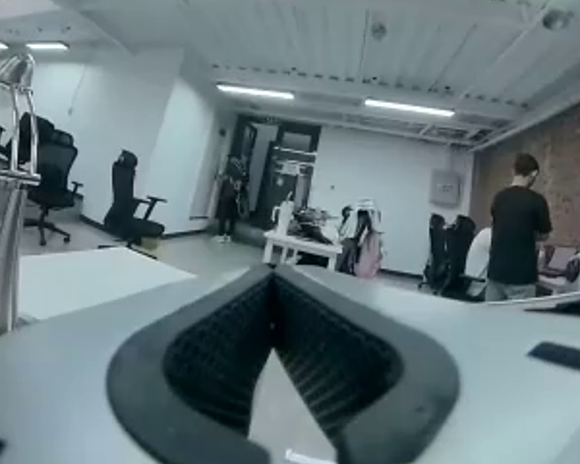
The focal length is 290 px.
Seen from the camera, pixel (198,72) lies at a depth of 12.6 feet.
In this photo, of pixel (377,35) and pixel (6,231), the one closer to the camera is pixel (6,231).
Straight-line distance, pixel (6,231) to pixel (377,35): 10.7 feet.
